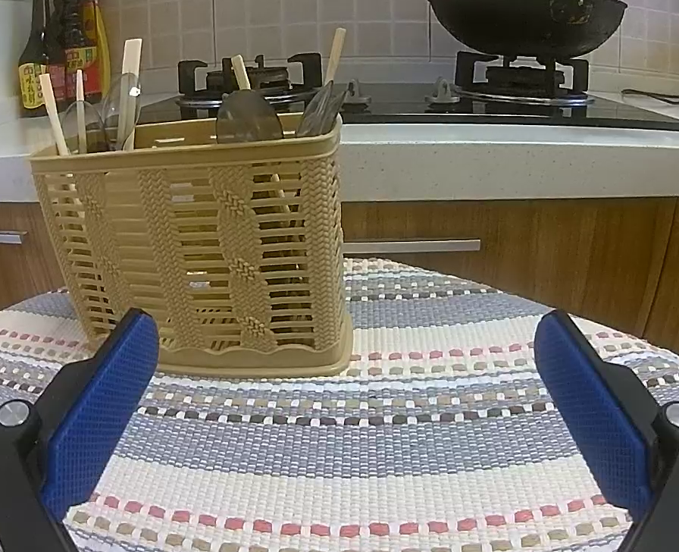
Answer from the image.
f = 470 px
Input: So how much further back is the black wok seen at (529, 13) than the basket seen at (200, 243), then? (Unit: cm)
Output: 23.8 centimeters
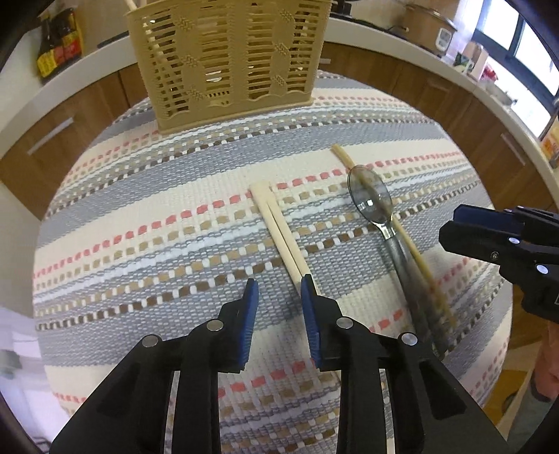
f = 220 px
Input: So how much further back is the spot at (331, 407) than the spot at (334, 354), then? (Unit: cm)
Output: 3.2 centimeters
